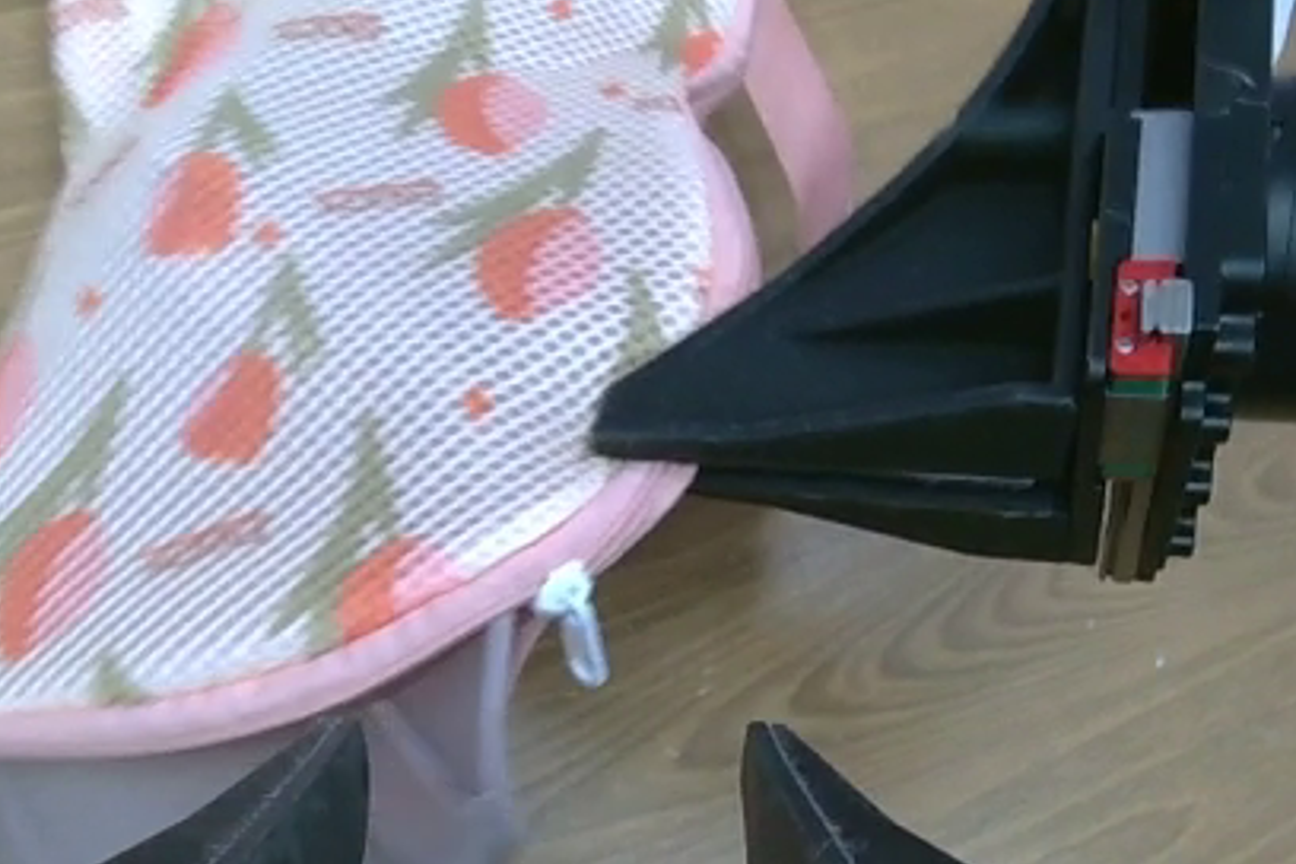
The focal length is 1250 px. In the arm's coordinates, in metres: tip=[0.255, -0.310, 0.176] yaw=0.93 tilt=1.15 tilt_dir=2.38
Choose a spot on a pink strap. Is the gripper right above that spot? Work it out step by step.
Pink strap: pixel (792, 93)
Spot straight below the gripper: (464, 808)
Gap right in the image ≈ 0.081 m
Gap up in the image ≈ 0.180 m
Image right, in the arm's axes = (cos(yaw), sin(yaw)) = (cos(0.93), sin(0.93)) = (0.598, 0.802)
Image up, in the arm's axes = (-sin(yaw), cos(yaw)) = (-0.802, 0.598)
Move = gap right * image right + gap up * image up = 0.081 * (0.598, 0.802) + 0.180 * (-0.802, 0.598) = (-0.096, 0.173) m
Goal = tip + move = (0.255, -0.310) + (-0.096, 0.173) = (0.159, -0.137) m
Length of the move = sqrt((-0.096)^2 + 0.173^2) = 0.198 m
Lined up (within 0.02 m)? 0.198 >= 0.02, so no
